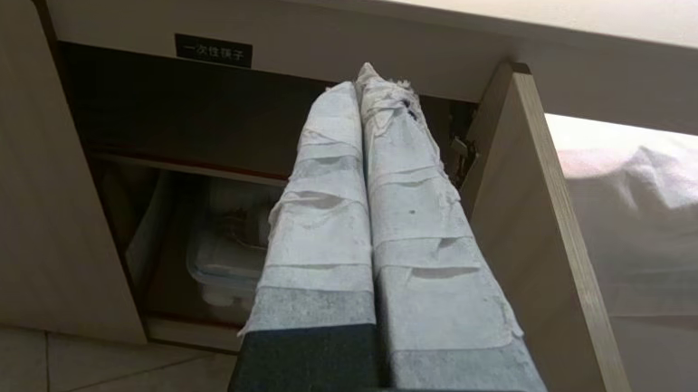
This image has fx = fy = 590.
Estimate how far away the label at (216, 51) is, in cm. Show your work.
Actual span ≈ 6.8 cm
Endpoints: (175, 45), (251, 56)
Span in pixels = √((251 − 175)² + (56 − 45)²) = 77 px
Depth = focal length × actual span ÷ span in pixels = 590 × 6.8 ÷ 77 = 52.1 cm
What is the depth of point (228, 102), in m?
0.93
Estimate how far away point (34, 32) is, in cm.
49.1
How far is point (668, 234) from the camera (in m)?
0.77
